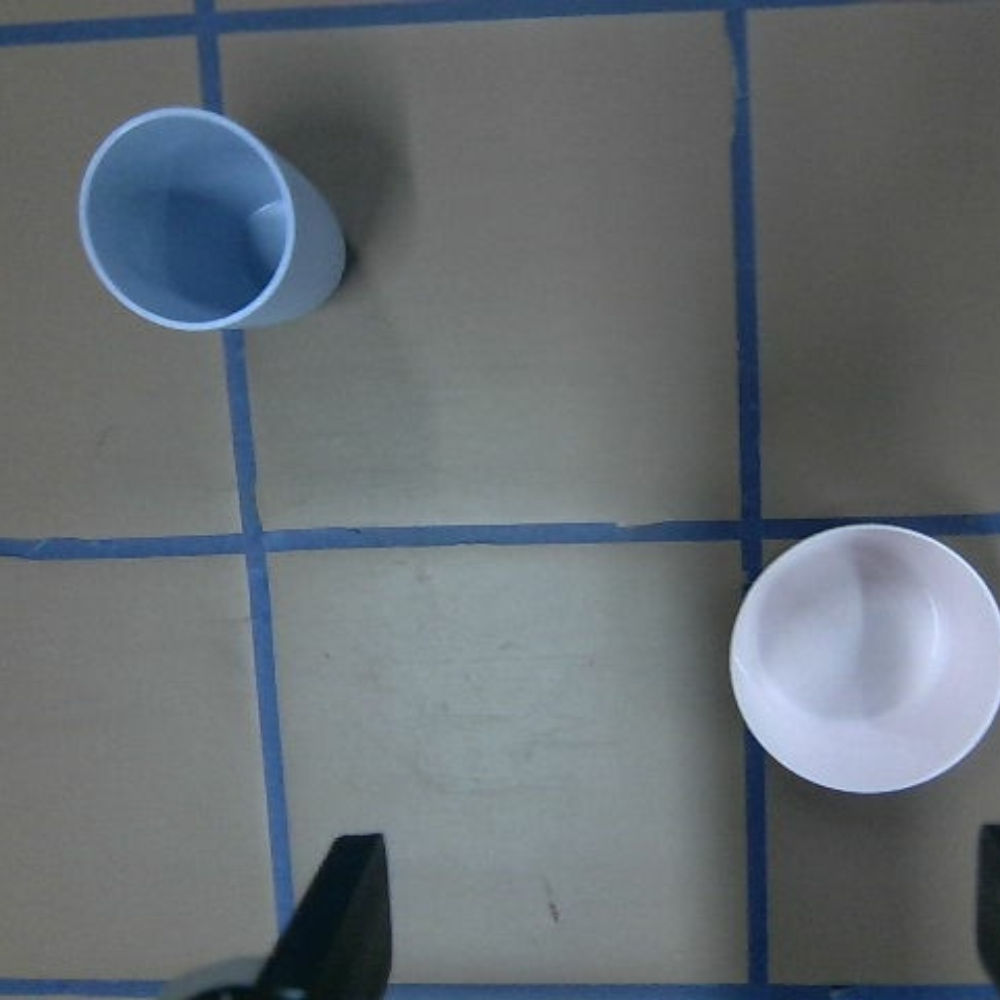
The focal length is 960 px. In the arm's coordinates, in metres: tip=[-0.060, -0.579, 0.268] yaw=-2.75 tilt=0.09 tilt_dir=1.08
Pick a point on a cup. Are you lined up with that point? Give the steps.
Cup: at (209, 234)
Spot straight below the gripper: (671, 539)
Gap right in the image ≈ -0.186 m
Gap up in the image ≈ 0.129 m
Image right, in the arm's axes = (cos(yaw), sin(yaw)) = (cos(-2.75), sin(-2.75)) = (-0.924, -0.382)
Image up, in the arm's axes = (-sin(yaw), cos(yaw)) = (0.382, -0.924)
Move = gap right · image right + gap up · image up = -0.186 · (-0.924, -0.382) + 0.129 · (0.382, -0.924) = (0.221, -0.048) m
Target = tip + move = (-0.060, -0.579) + (0.221, -0.048) = (0.161, -0.627) m
Distance to move = √(0.221² + (-0.048)²) = 0.226 m
Lined up (within 0.02 m)? 0.226 ≥ 0.02, so no
